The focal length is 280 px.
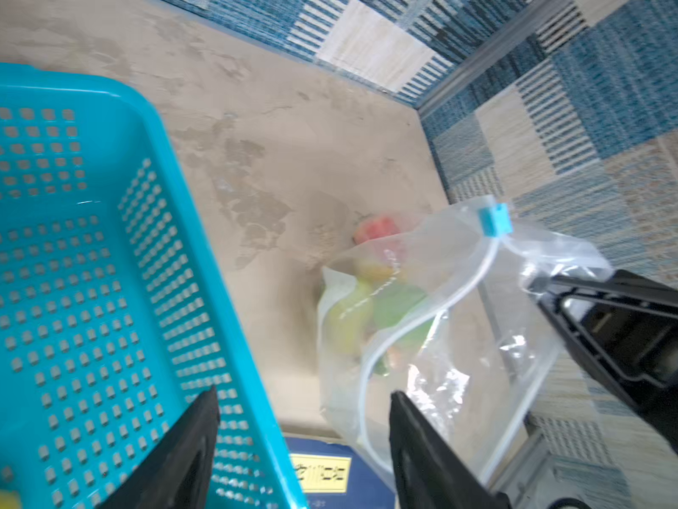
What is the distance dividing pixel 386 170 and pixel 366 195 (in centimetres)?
9.9

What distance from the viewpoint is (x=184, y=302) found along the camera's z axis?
0.666 ft

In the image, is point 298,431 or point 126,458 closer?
point 126,458

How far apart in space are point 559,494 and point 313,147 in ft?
2.445

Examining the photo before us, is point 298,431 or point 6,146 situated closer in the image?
point 6,146

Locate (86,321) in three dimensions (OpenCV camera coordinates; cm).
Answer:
(-20.5, 5.1, 20.8)

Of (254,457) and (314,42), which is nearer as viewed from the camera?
(254,457)

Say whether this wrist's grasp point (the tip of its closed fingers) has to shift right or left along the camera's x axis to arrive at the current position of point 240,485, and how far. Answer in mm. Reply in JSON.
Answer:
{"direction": "left", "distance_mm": 60}

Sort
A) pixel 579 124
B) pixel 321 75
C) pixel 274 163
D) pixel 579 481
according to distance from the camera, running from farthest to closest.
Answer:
1. pixel 579 481
2. pixel 579 124
3. pixel 321 75
4. pixel 274 163

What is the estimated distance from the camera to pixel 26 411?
0.175 m

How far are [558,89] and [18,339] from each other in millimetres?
841

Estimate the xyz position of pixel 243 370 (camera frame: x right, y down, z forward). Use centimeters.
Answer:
(-6.3, 7.1, 18.3)

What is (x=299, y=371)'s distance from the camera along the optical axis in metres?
0.325

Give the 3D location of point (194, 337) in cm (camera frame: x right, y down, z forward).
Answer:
(-11.0, 5.8, 20.5)

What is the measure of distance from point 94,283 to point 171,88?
0.233 metres

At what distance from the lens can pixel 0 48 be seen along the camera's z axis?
21.6 cm

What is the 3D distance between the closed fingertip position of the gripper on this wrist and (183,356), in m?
0.170

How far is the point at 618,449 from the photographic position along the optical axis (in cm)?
57.5

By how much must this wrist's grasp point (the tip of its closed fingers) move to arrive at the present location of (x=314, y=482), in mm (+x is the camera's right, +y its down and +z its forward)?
(-13, 162, 191)

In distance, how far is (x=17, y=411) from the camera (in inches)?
6.76

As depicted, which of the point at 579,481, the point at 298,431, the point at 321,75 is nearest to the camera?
the point at 298,431

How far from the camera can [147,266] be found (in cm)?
22.3

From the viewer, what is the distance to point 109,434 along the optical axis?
0.202 meters

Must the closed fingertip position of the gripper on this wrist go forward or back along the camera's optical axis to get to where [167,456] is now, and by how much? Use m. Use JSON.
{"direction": "back", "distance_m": 0.035}

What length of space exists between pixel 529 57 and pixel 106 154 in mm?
764

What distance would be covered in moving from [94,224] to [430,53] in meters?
0.688

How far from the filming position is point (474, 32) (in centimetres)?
61.6
